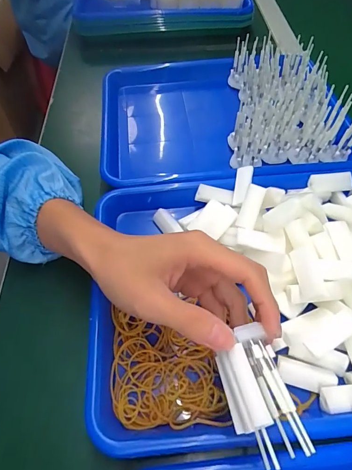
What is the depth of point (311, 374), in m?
0.274
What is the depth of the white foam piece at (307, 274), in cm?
30.5
